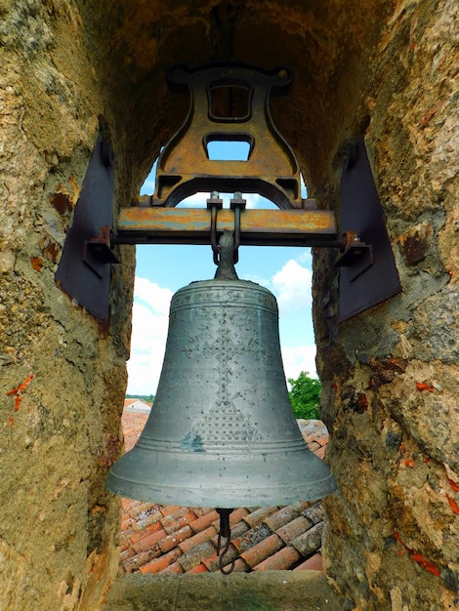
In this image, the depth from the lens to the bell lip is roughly 0.990 m.
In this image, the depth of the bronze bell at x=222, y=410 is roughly 1.137 m.
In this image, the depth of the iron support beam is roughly 1.326 m.
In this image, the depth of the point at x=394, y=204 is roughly 1.174 m.
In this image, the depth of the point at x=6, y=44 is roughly 0.938 m.
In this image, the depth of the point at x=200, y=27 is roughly 1.494 m.
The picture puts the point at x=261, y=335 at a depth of 1.250 m.
